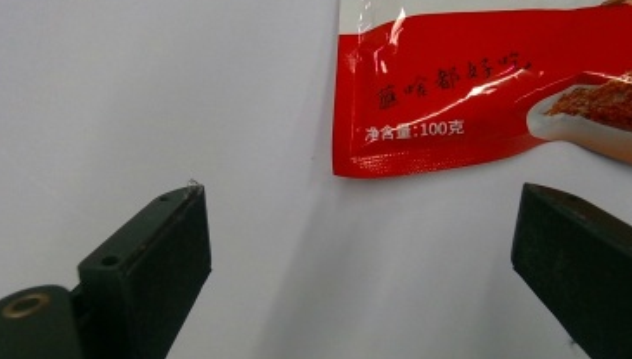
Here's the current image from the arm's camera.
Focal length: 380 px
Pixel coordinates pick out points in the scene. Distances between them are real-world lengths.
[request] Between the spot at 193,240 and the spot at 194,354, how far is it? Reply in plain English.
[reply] They're about 0.096 metres apart.
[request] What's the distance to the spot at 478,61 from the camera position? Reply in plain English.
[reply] About 0.140 metres from the camera.
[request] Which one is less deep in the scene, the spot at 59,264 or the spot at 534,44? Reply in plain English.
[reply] That would be the spot at 534,44.
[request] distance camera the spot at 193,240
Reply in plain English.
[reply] Depth: 0.089 metres.
